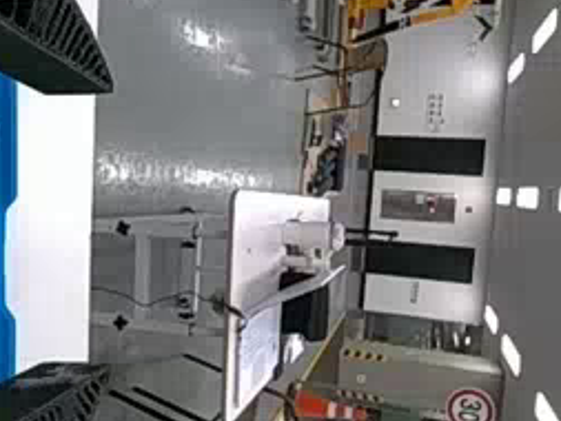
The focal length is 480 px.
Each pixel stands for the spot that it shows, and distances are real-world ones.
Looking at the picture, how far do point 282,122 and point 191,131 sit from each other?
1.524 m

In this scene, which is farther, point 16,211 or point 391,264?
point 391,264

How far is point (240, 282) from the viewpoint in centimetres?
121.8

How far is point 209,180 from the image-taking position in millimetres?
2766

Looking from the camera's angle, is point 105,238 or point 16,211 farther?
point 105,238

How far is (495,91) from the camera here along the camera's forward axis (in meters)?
7.961

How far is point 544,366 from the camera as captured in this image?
5159 millimetres

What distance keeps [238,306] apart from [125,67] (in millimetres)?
1237

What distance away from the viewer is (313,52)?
471.0cm

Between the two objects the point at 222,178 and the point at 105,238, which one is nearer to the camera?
the point at 105,238

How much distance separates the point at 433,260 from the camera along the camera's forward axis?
27.033 feet

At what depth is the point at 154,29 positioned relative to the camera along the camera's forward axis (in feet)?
7.078

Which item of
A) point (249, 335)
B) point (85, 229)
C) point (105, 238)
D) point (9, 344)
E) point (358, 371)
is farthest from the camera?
point (358, 371)

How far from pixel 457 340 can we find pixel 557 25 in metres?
5.091

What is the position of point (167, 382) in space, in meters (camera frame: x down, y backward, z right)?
(0.849, -2.336, -0.556)

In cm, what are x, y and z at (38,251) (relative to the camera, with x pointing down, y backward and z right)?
(4.1, -47.8, -24.1)

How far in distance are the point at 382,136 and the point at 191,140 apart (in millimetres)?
6220

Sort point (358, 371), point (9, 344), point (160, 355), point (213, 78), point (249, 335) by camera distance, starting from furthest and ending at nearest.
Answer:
point (358, 371) > point (213, 78) > point (160, 355) > point (249, 335) > point (9, 344)

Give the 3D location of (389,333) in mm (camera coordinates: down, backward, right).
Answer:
(2179, -8365, 1916)

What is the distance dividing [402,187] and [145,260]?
289.16 inches

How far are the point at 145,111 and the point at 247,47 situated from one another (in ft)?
4.260

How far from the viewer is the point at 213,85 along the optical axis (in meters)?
2.759

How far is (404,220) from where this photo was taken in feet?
27.069
